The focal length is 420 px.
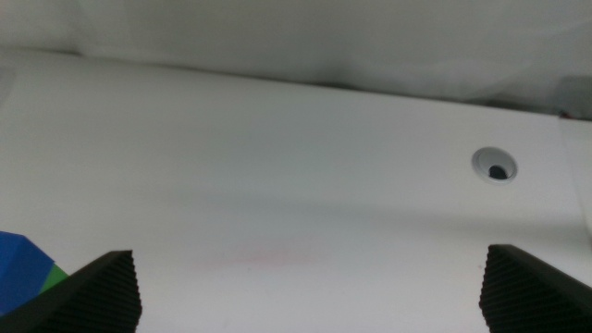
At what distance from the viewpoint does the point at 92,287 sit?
9.8 centimetres

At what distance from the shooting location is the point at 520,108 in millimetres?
646

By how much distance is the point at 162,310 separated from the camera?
1.386 feet

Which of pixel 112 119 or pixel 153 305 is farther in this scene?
pixel 112 119

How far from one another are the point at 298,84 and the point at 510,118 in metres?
0.304

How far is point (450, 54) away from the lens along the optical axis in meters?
0.561

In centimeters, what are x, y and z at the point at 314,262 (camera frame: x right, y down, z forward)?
(2.7, 10.2, 45.7)

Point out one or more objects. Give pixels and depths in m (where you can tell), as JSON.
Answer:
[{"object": "green cube", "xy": [56, 276]}, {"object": "blue cube", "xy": [22, 268], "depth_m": 0.302}]

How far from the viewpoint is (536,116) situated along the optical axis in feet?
1.964

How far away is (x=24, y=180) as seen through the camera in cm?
50.2

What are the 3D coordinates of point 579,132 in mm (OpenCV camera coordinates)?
(409, -51, 591)

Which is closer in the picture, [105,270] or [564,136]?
[105,270]

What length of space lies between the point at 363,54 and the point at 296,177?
194 mm

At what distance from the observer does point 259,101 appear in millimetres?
591

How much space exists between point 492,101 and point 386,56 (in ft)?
0.637

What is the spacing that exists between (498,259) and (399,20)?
467 millimetres

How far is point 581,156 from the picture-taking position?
56.7 centimetres

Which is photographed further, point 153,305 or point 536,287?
point 153,305
